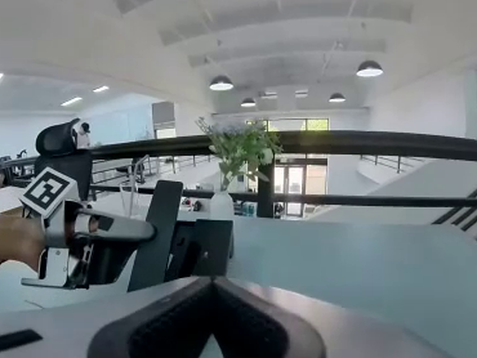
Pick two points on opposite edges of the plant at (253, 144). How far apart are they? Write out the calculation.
Real size ~ 14.9 cm
Edge pixels: (215, 153), (276, 140)
Size in the image = sqrt((276 - 215)**2 + (153 - 140)**2) = 62 px
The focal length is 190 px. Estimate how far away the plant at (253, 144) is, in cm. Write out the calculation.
Distance = focal length * real size / size in the image = 190 * 14.9 / 62 = 45.7 cm
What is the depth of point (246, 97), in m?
6.707
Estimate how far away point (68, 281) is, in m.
0.189
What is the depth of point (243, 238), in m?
0.508
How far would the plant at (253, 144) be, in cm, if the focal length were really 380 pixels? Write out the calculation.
Distance = focal length * real size / size in the image = 380 * 14.9 / 62 = 91.3 cm
